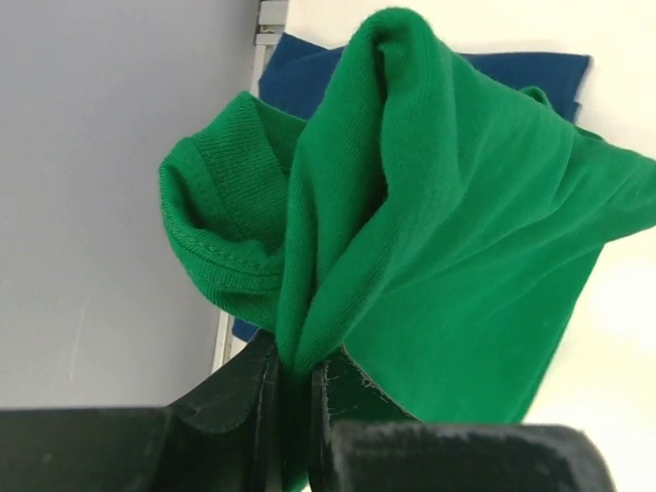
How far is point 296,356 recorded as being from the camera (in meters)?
0.10

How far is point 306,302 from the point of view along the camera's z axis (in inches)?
4.28

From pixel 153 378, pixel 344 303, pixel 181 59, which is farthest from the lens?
pixel 153 378

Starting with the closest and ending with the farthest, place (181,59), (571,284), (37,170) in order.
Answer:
(37,170), (571,284), (181,59)

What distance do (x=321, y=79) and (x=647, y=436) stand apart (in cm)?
33.8

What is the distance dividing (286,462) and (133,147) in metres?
0.28

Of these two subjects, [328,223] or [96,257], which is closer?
[328,223]

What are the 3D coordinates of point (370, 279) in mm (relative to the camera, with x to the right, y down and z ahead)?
(10, 8, 105)

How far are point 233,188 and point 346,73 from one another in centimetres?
4.2

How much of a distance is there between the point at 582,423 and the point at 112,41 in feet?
1.34

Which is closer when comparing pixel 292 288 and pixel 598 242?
pixel 292 288

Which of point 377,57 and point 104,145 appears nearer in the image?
point 377,57

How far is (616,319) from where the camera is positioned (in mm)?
295

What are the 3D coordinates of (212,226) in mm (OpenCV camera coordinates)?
(-31, -5, 119)

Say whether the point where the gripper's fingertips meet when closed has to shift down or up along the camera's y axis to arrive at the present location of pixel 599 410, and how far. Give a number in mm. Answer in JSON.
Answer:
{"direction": "down", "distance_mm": 88}

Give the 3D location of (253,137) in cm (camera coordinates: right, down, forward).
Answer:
(-2.0, -2.9, 12.0)

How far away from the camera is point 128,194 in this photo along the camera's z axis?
0.32 metres

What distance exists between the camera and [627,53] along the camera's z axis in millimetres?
286

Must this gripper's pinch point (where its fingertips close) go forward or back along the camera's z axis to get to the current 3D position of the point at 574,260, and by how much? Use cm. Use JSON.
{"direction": "forward", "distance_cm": 13.9}

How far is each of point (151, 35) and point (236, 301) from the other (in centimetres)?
26.9

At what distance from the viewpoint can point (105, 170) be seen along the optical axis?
11.75 inches

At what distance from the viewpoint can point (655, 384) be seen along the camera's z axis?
0.942 ft

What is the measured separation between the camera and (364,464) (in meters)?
0.03

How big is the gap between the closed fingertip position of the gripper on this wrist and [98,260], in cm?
22.3

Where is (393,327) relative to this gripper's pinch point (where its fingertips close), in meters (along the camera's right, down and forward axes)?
(0.034, 0.007, 0.026)

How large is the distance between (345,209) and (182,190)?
0.04m

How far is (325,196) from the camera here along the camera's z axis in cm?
10.8
